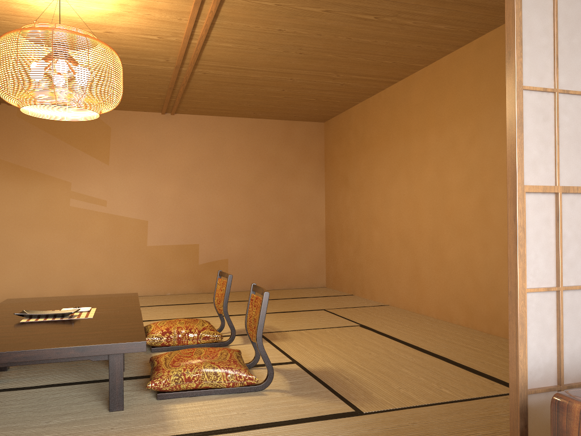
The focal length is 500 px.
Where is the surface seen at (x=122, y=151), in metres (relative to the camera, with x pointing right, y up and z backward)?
(-2.25, 1.03, -6.75)

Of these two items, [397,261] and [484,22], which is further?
[397,261]

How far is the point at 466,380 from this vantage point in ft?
9.58

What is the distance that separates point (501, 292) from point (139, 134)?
16.3 feet

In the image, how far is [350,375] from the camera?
3046 mm

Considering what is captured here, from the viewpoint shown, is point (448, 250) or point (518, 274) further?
point (448, 250)

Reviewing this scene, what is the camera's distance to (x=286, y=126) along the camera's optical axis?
746cm

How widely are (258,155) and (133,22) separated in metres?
3.54

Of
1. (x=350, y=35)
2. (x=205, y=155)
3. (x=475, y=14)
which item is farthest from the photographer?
(x=205, y=155)

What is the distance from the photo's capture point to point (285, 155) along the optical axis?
7453 millimetres

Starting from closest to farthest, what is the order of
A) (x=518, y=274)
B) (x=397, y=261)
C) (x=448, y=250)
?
(x=518, y=274)
(x=448, y=250)
(x=397, y=261)

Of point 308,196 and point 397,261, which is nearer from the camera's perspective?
point 397,261

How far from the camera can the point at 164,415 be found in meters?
2.41

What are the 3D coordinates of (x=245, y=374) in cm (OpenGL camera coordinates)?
(-24, -80, -272)

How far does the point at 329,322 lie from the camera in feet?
15.6

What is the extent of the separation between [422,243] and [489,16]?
2190mm

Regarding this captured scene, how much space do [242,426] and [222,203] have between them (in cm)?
509

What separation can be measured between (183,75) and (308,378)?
141 inches

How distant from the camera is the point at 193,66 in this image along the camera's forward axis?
16.3 ft

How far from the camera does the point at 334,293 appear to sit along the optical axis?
273 inches

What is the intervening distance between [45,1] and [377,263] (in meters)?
4.26

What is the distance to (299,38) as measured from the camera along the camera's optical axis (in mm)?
4267

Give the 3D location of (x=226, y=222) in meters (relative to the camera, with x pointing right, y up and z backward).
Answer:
(-0.91, 0.07, -7.17)
